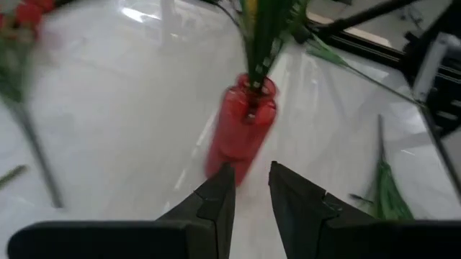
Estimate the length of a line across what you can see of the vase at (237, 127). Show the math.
Physical size ≈ 4.6 cm
Edge pixels: (216, 122), (266, 135)
Apparent size = sqrt((266 - 216)^2 + (135 - 122)^2) = 52 px
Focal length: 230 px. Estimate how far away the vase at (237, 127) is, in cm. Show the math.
Distance = focal length * physical size / apparent size = 230 * 4.6 / 52 = 20.3 cm
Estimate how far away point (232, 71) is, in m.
0.417
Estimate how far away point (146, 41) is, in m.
0.417
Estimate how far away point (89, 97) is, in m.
0.310
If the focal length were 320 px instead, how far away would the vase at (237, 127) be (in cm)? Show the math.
Distance = focal length * physical size / apparent size = 320 * 4.6 / 52 = 28.3 cm
